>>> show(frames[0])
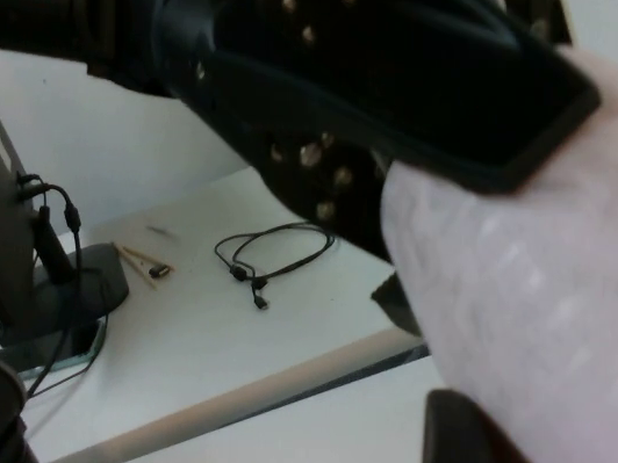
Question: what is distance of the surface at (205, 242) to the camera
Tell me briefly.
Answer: Looks like 0.916 m.

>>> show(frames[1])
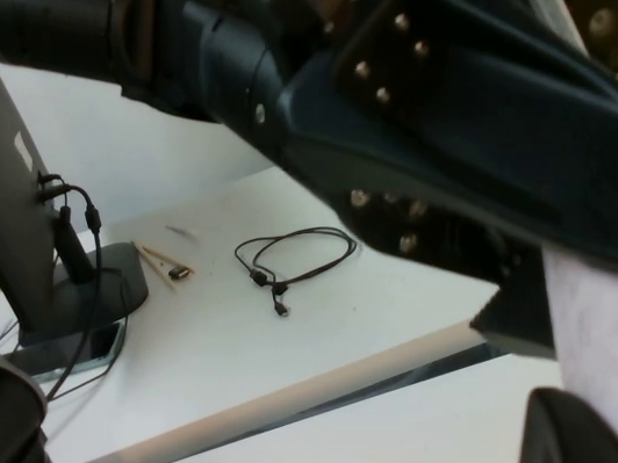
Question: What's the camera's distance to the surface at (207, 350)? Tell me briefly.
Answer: Roughly 0.723 m.

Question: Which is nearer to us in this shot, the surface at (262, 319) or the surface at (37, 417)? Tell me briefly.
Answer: The surface at (37, 417) is in front.

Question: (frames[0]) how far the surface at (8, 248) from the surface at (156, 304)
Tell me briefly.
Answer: Best guess: 0.170 m.

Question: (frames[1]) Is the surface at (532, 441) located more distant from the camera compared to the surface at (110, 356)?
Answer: no

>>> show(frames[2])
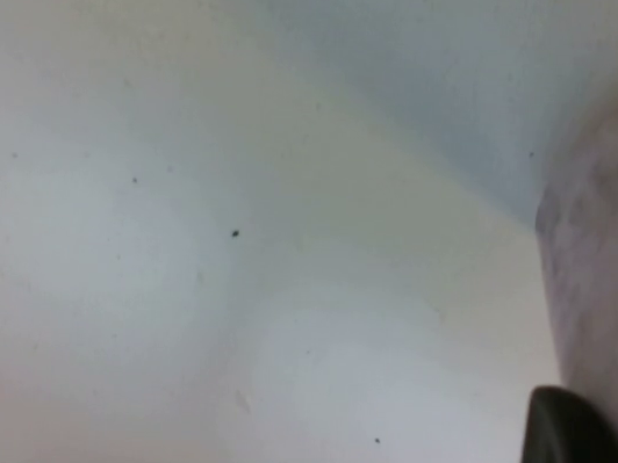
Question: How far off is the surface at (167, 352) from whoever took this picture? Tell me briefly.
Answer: Roughly 0.221 m.

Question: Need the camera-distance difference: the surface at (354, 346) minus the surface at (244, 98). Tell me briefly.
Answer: 0.041 m farther.

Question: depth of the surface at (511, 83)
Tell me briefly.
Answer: The depth is 0.168 m.

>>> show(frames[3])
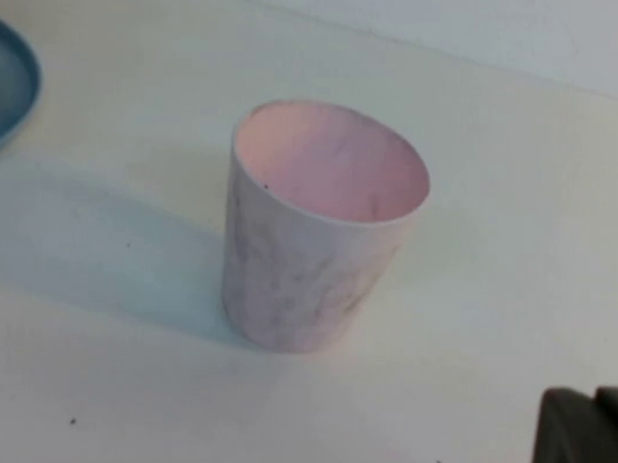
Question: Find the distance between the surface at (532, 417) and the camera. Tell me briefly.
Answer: Close to 0.285 m.

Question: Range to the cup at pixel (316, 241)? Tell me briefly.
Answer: Around 0.223 m.

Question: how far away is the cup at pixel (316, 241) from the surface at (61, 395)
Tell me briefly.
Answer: Around 0.106 m, point to point.

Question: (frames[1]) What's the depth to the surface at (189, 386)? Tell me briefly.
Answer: Its depth is about 0.680 m.

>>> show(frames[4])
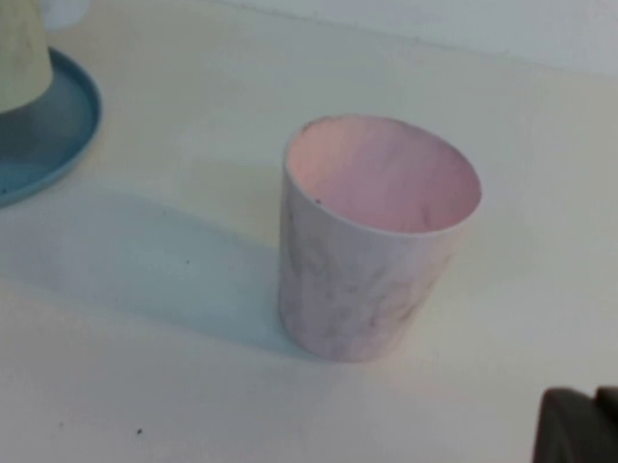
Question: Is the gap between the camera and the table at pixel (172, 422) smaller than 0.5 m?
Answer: yes

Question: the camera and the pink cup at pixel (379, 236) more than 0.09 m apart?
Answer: yes

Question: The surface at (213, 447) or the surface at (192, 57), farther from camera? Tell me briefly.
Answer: The surface at (192, 57).

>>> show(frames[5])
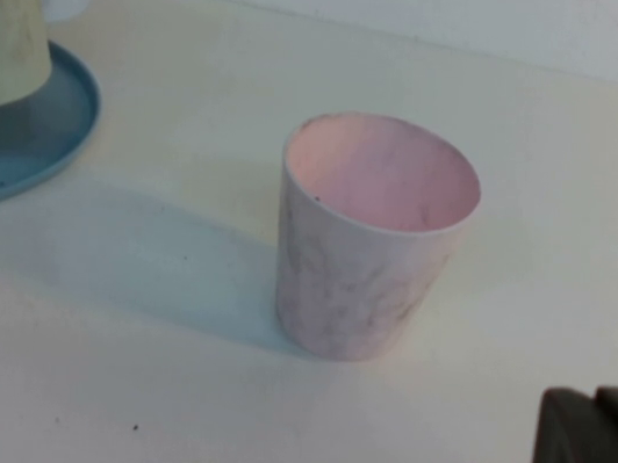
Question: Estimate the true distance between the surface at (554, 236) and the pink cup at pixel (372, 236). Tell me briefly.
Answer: About 0.172 m apart.

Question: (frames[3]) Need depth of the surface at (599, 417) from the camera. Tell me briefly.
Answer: Its depth is about 0.102 m.

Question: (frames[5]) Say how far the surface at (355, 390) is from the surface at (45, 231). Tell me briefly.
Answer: They're about 0.147 m apart.

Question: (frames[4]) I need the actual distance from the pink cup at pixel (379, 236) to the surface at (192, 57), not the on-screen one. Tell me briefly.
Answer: Estimated: 0.239 m.

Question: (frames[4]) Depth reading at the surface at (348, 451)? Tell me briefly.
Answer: Looks like 0.255 m.

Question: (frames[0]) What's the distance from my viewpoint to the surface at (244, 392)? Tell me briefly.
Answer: Looks like 0.640 m.

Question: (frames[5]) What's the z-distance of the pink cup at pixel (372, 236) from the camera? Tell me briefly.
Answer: Its depth is about 0.220 m.

